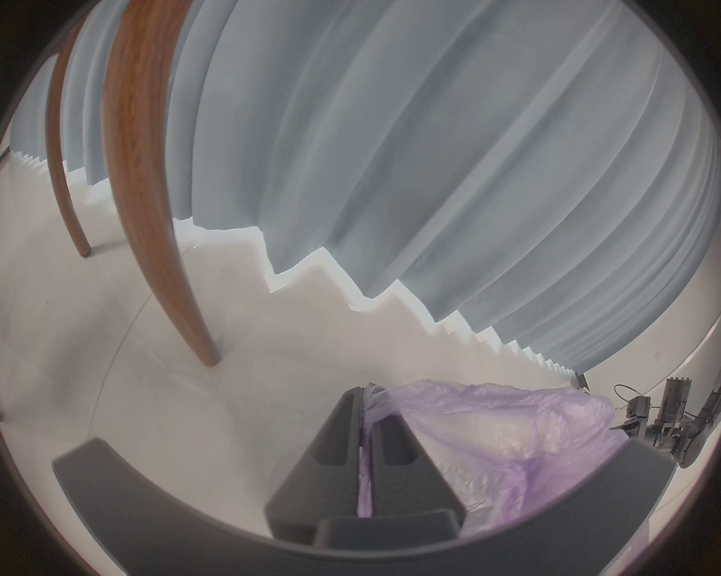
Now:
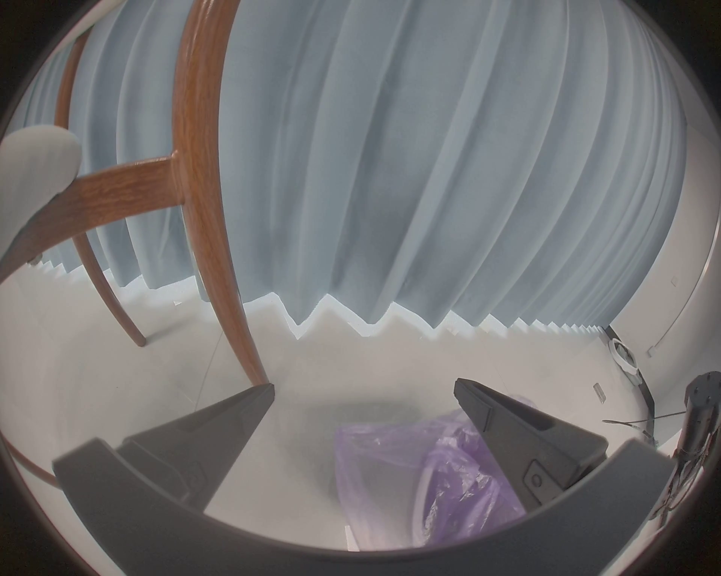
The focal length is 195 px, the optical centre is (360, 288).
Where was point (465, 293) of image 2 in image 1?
[477, 293]
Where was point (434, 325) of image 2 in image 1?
[437, 319]
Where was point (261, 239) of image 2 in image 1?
[260, 147]
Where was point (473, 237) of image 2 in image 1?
[517, 230]
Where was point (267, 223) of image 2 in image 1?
[275, 129]
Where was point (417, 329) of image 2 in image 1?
[416, 318]
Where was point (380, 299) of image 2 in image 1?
[388, 271]
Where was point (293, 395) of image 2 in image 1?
[246, 364]
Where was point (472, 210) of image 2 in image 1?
[526, 199]
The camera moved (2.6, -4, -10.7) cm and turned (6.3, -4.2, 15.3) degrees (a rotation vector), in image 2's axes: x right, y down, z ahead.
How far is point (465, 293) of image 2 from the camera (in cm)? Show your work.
Same point in image 1: (477, 293)
Lens distortion: too large to triangulate
Estimated depth: about 58.2 cm
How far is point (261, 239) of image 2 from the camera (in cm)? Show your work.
Same point in image 1: (260, 147)
Lens distortion: too large to triangulate
Estimated depth: about 38.3 cm
